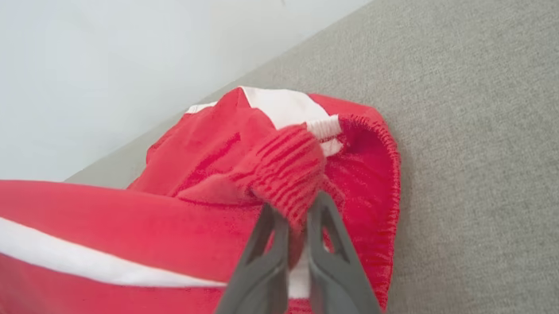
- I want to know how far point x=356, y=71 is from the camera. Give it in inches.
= 12.1
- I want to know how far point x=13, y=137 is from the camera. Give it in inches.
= 33.2
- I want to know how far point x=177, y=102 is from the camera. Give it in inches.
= 28.3
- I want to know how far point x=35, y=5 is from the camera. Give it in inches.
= 24.6
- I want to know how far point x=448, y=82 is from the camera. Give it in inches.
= 9.4
